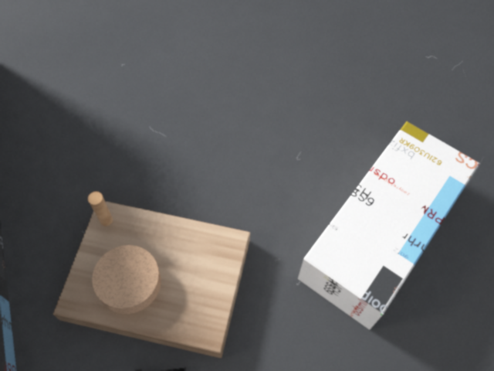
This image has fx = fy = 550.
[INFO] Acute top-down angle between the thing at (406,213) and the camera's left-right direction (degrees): 53°
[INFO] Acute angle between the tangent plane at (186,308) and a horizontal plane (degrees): 0°
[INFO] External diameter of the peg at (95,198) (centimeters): 0.7 centimeters
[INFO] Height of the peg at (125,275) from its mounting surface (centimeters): 1.0 centimeters
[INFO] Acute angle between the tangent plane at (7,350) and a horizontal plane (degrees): 90°
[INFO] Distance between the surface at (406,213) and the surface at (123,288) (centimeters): 14.8 centimeters
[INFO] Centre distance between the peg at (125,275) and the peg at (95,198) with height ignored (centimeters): 3.9 centimeters
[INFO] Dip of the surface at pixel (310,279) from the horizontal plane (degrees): 90°
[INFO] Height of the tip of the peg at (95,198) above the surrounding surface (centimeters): 2.7 centimeters
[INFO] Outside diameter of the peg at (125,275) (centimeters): 3.3 centimeters
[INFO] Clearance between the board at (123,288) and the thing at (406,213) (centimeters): 3.0 centimeters
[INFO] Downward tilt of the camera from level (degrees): 62°
